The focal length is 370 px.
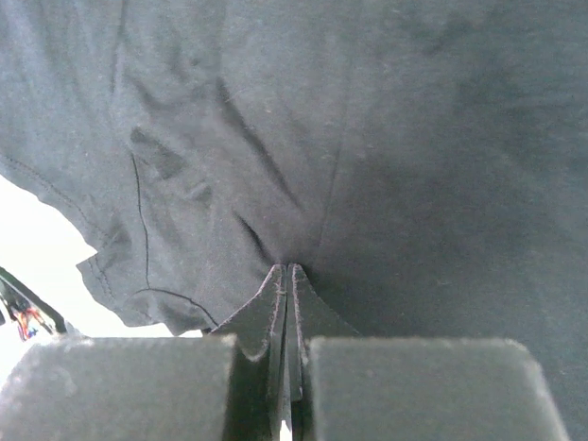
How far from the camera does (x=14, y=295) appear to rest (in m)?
0.36

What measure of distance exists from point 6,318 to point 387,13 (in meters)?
0.45

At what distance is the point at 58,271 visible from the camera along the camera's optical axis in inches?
11.19

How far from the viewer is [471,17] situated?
0.09 meters

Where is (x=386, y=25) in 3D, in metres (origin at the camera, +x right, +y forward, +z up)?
(0.025, 0.100, 0.052)

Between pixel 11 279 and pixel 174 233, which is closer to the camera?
pixel 174 233

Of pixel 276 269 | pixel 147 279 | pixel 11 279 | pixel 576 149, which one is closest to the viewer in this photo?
pixel 576 149

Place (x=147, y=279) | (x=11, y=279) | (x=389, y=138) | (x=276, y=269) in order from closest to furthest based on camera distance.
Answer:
(x=389, y=138) → (x=276, y=269) → (x=147, y=279) → (x=11, y=279)

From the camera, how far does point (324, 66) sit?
11.2 centimetres

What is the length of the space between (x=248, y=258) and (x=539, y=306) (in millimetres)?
105

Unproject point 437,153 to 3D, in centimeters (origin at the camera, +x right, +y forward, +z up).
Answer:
(4.1, 10.6, 1.9)

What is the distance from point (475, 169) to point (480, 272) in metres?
0.03

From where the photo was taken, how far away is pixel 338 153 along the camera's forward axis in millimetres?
120

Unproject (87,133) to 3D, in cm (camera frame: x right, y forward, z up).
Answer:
(-10.8, 19.2, 4.5)

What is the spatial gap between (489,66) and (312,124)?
0.05 m

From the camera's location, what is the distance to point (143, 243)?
19.9 cm

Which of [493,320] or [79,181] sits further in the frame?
[79,181]

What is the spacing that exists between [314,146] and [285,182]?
0.02 meters

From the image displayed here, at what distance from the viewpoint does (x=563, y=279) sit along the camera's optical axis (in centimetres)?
10.2

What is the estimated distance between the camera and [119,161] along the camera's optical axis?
18.5cm

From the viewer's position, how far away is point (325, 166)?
124 mm

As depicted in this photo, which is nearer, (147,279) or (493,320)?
(493,320)

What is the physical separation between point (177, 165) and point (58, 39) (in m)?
0.09
